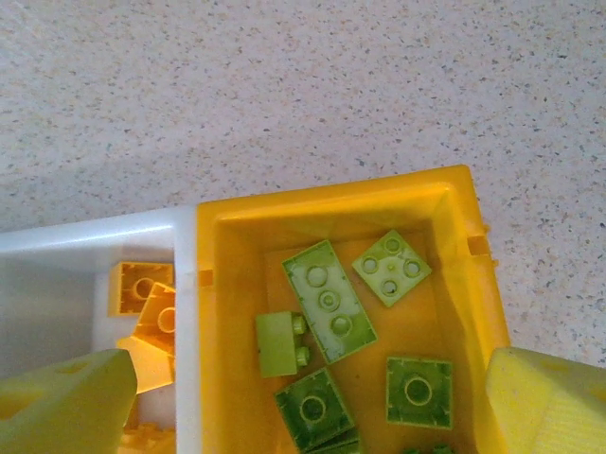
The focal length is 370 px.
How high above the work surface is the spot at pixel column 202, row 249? 7.9 centimeters
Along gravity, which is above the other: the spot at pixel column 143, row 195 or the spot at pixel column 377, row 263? the spot at pixel column 377, row 263
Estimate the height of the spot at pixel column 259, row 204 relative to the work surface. 7.8 centimeters
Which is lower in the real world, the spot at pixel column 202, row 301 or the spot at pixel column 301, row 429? the spot at pixel column 301, row 429
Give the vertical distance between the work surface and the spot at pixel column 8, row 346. 5.9 centimeters
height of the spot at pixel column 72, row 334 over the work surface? 1.8 centimeters
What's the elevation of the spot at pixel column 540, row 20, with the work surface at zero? 0.0 centimeters
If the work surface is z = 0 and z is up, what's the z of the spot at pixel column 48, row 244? 7.6 centimeters
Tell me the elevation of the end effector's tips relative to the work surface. 13.1 centimeters
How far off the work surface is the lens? 22.9 centimeters
